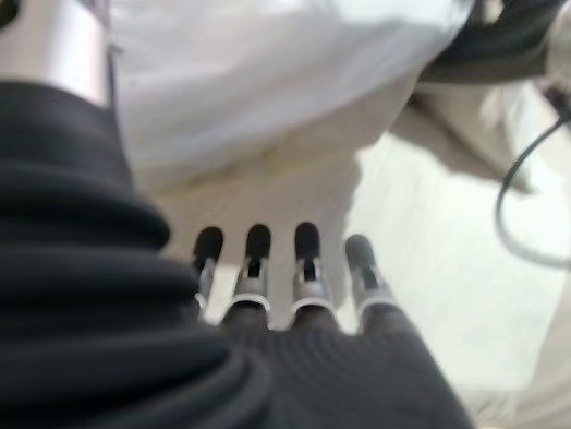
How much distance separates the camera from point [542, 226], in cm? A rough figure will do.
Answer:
47cm
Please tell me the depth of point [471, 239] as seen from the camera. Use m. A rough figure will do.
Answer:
0.42m
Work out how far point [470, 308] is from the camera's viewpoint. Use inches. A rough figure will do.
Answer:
16in
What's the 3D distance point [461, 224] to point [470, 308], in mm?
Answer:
101mm
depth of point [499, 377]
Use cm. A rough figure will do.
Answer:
41cm
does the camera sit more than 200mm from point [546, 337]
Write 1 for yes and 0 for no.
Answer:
1
